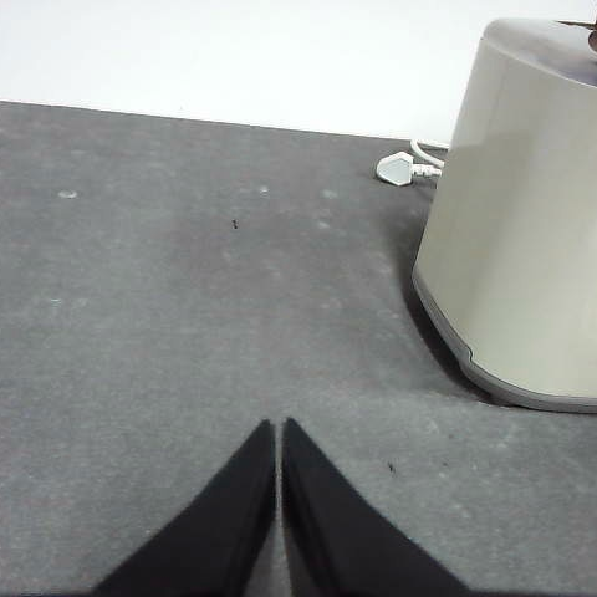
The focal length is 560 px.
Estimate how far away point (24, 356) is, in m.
0.310
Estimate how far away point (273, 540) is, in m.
0.236
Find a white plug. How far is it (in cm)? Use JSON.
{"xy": [396, 168], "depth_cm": 60.0}
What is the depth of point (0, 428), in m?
0.267
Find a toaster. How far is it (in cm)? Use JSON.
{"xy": [541, 266], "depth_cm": 26.8}
